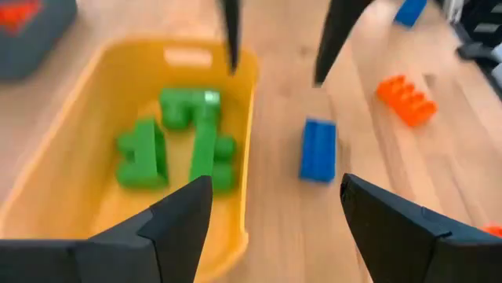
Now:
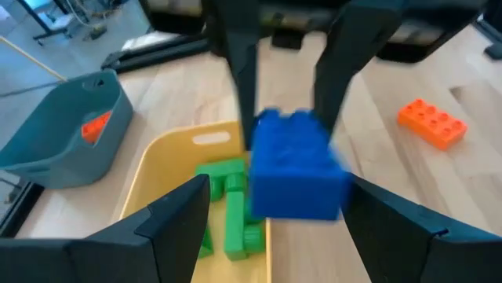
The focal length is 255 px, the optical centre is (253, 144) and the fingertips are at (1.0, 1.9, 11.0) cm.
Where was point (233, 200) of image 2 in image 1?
[204, 133]
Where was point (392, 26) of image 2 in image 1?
out of view
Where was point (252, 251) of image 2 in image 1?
[218, 189]
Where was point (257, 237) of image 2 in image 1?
[228, 175]
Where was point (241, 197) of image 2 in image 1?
[214, 131]
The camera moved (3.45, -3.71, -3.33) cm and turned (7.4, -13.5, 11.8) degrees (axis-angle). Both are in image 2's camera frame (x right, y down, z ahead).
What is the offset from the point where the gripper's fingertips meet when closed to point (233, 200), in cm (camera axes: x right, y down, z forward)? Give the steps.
Same point in image 1: (204, 133)
Lens distortion: small
Corrected for the turn = (204, 133) rotated by (-7.4, 13.5, -11.8) degrees = (266, 170)
Parallax in x = 266 - 233 = 33 px
Pixels from centre = 266 - 253 = 13 px
Depth = (focal length * move right - pixels from centre * move ahead) / parallax = (255 * 3.45 - 13 * (-3.33)) / 33 = (879.75 - (-43.29)) / 33 = 923.04 / 33 = 28.0 cm
Right of the camera = (x - centre x) * depth / focal length = (233 - 253) * 28.0 / 255 = -2.2 cm
Down from the camera = (y - centre y) * depth / focal length = (200 - 144) * 28.0 / 255 = 6.1 cm
From the fingertips = (right, down, depth) - fingertips = (-2.2, 6.1, 28.0) - (1.0, 1.9, 11.0) = (-3.2, 4.2, 17.0) cm
If I closed now, would that point be between the fingertips? no
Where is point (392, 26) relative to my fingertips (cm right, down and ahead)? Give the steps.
Same point in image 1: out of view, so can't triangulate
Depth by eye: about 12.6 cm
Right of the camera = (x - centre x) * depth / focal length = (392 - 253) * 12.6 / 255 = 6.9 cm
Down from the camera = (y - centre y) * depth / focal length = (26 - 144) * 12.6 / 255 = -5.8 cm
From the fingertips = (right, down, depth) - fingertips = (6.9, -5.8, 12.6) - (1.0, 1.9, 11.0) = (5.9, -7.7, 1.6) cm
If I closed now, would that point be between the fingertips? no
